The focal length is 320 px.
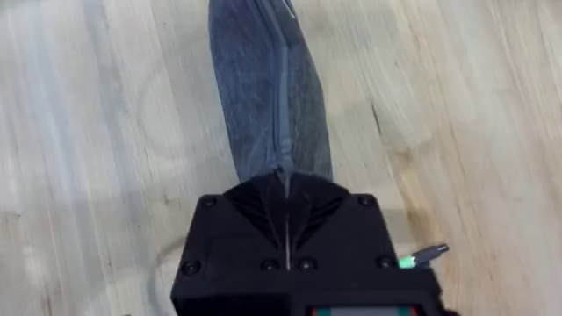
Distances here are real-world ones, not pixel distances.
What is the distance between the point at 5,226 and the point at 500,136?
470mm

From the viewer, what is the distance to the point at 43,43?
317 mm

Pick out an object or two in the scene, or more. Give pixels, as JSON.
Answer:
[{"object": "bag", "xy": [268, 88]}]

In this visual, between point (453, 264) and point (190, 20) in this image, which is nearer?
point (453, 264)

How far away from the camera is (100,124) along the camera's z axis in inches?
12.12

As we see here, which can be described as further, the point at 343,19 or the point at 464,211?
the point at 343,19

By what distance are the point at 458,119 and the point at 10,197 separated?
1.403ft

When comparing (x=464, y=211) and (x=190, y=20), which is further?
(x=190, y=20)

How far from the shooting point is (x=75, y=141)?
306 millimetres

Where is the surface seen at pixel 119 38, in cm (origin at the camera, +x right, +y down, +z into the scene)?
(-16.3, -11.4, 31.6)

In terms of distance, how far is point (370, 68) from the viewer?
0.309 meters

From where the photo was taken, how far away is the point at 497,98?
0.304 metres

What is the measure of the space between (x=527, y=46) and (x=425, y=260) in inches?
8.95

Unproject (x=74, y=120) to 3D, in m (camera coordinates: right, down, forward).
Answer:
(-0.202, -0.031, 0.309)

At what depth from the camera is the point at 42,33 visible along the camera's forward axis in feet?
1.044

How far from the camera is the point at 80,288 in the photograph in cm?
29.2

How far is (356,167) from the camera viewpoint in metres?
0.299

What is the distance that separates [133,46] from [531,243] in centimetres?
41.7
